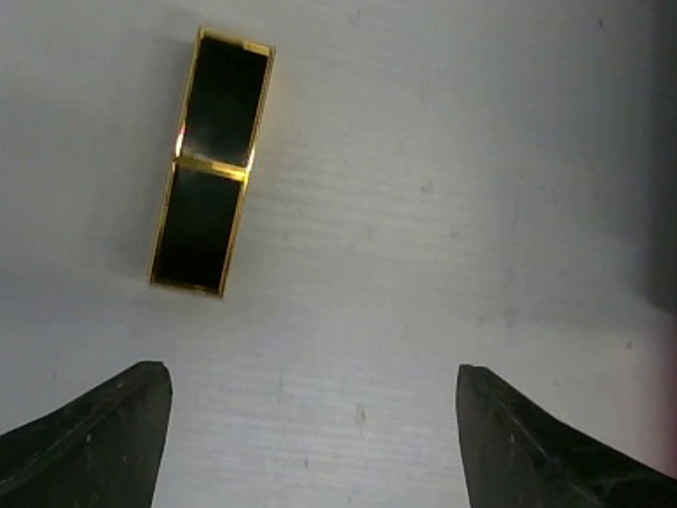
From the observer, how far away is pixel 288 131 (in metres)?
0.23

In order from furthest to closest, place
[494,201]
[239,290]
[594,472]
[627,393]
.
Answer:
[627,393]
[494,201]
[239,290]
[594,472]

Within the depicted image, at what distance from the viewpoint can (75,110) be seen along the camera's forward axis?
207 millimetres

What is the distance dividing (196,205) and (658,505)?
15.4 cm

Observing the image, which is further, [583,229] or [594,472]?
[583,229]

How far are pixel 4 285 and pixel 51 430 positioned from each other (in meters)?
0.12

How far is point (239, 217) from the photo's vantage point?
0.22 meters

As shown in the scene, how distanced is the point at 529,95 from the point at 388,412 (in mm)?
124

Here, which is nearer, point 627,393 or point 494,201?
point 494,201

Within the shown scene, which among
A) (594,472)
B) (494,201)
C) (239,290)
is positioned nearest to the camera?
(594,472)

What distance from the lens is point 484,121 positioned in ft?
0.80

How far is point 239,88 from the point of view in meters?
0.20

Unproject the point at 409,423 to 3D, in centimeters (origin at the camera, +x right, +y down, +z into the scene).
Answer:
(2.6, 6.3, 25.0)

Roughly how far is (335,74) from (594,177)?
10.6 centimetres

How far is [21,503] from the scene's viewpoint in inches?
3.14

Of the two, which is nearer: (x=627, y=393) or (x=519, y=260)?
(x=519, y=260)

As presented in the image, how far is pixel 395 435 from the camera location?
0.818 feet

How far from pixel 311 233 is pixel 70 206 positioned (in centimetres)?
7.6

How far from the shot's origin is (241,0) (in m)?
0.22

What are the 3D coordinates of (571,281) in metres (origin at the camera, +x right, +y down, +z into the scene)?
(0.089, 0.011, 0.262)

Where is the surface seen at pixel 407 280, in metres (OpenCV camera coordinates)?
(0.024, 0.010, 0.243)

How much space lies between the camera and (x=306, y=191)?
0.23 meters
